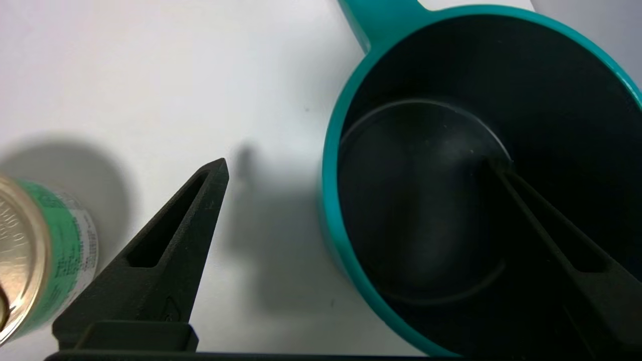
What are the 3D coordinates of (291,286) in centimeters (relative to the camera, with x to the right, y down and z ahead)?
(-1.6, 5.0, 16.1)

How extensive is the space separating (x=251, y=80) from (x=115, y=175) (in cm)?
7.8

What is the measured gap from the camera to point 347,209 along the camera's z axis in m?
0.161

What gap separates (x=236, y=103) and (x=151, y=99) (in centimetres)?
3.9

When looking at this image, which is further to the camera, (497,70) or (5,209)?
(497,70)

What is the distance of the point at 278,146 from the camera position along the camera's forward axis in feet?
0.553

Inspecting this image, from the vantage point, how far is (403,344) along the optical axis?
0.166 metres

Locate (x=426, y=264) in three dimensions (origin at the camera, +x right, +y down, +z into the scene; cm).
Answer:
(5.2, 4.0, 16.4)

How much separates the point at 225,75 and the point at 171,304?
0.121 metres

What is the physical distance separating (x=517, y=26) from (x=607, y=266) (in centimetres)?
8.2

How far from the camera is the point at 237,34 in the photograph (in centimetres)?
17.1

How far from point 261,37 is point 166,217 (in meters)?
0.121

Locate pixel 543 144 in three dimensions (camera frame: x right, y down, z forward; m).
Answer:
(0.103, -0.019, 0.152)

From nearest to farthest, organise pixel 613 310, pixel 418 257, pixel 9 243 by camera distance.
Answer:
pixel 613 310 → pixel 9 243 → pixel 418 257

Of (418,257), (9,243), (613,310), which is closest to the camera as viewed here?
(613,310)

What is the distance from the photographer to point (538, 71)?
0.130 metres

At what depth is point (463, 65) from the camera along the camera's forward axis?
0.140 metres

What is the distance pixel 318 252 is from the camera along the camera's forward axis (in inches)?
6.55

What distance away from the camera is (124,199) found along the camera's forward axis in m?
0.143

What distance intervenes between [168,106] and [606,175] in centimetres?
19.2

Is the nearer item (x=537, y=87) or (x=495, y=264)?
(x=537, y=87)

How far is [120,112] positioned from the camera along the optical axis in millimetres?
149

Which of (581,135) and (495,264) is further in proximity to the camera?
(495,264)
